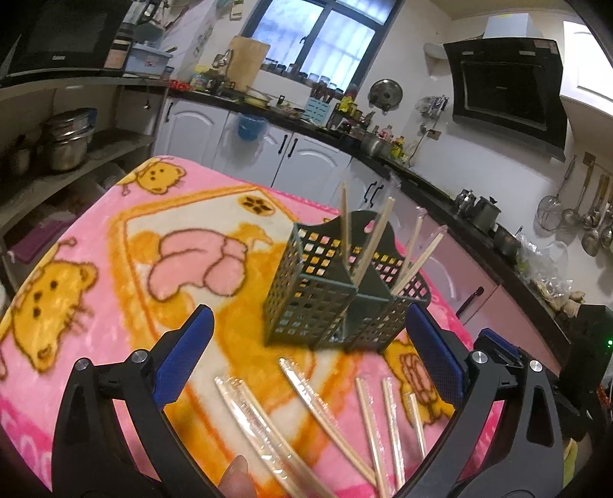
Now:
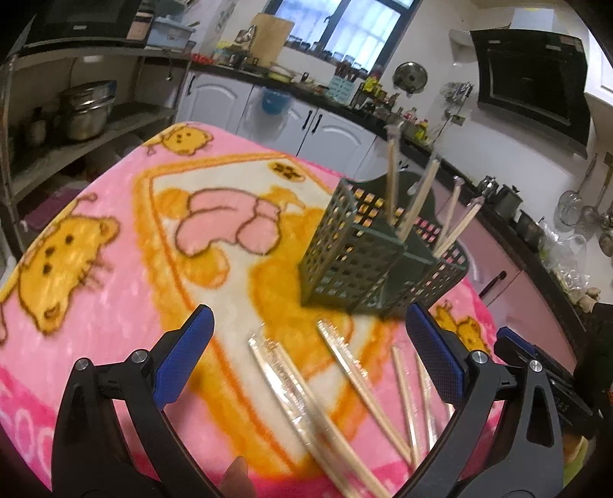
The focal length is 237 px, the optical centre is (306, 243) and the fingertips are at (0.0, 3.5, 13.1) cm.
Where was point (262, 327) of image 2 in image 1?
[227, 367]
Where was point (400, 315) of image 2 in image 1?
[365, 346]
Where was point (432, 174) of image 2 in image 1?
[388, 210]
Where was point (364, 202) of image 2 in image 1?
[320, 244]
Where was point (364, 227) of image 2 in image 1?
[311, 275]
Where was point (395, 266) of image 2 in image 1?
[351, 305]
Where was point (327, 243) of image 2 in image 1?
[282, 288]
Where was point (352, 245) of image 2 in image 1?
[302, 292]
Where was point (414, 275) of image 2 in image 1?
[372, 311]
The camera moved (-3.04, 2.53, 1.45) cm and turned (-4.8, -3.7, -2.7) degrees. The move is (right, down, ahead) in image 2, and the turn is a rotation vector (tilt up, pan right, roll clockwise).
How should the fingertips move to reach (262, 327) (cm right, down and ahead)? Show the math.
Same point in image 1: (227, 367)
Lens distortion: too large to triangulate
Depth: about 20.4 cm
Right of the camera: about -4.0 cm
Down from the camera: about 7.6 cm
Offset = (right, down, depth) - fingertips = (-4.0, 7.6, 20.4) - (0.0, 3.5, 13.1) = (-4.0, 4.1, 7.3) cm
Is that point where the fingertips would close? no
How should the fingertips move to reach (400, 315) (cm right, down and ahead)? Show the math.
Same point in image 1: (365, 346)
Lens distortion: too large to triangulate
Depth: about 28.3 cm
Right of the camera: about 12.4 cm
Down from the camera: about 9.3 cm
Offset = (right, down, depth) - fingertips = (12.4, 9.3, 28.3) - (0.0, 3.5, 13.1) = (12.4, 5.8, 15.2) cm
Is that point where the fingertips would close? no
